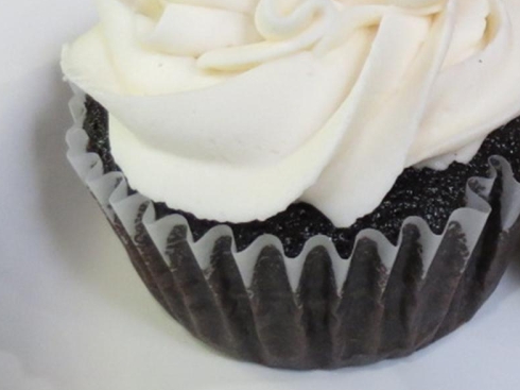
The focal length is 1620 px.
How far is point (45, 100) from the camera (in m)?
0.291
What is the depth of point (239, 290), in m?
0.246
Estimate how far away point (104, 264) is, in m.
0.278
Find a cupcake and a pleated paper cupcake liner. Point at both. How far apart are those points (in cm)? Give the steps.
Cupcake: pixel (321, 117), depth ≈ 23.0 cm
Pleated paper cupcake liner: pixel (326, 280), depth ≈ 24.1 cm
Difference across the image ≈ 2.4 cm
Depth difference = 24.1 - 23.0 = 1.1 cm
Straight-line distance = √(difference across the image² + depth difference²) = √(2.4² + 1.1²) = 2.6 cm
